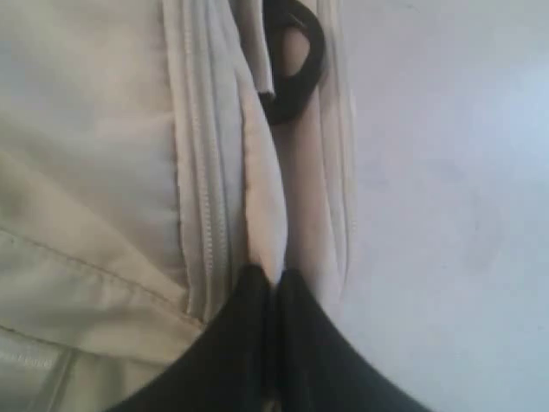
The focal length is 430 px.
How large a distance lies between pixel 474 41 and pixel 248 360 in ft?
1.128

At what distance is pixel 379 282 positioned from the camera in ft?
1.019

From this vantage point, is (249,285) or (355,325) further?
(355,325)

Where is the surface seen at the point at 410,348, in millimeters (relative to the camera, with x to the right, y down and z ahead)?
(98, 103, 315)

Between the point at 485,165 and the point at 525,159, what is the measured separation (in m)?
0.038

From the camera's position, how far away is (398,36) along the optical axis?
1.046 feet

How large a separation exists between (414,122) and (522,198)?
0.363 feet

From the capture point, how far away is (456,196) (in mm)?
329

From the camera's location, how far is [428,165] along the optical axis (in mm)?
323

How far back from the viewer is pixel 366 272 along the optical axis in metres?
0.307

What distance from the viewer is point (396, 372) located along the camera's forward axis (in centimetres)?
31.2

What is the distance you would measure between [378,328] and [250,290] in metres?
0.233

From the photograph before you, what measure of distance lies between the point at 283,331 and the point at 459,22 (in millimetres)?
327

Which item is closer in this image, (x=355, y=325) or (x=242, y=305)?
(x=242, y=305)

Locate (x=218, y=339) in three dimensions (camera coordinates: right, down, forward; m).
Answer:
(-0.010, 0.025, 0.081)

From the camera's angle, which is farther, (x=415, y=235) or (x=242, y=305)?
(x=415, y=235)

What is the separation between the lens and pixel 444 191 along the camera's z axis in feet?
1.070

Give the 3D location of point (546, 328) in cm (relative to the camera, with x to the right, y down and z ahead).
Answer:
(21.5, 9.7, 34.5)

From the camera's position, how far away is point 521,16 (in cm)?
34.7

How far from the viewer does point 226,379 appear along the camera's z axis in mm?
68

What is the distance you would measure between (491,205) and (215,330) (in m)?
0.310
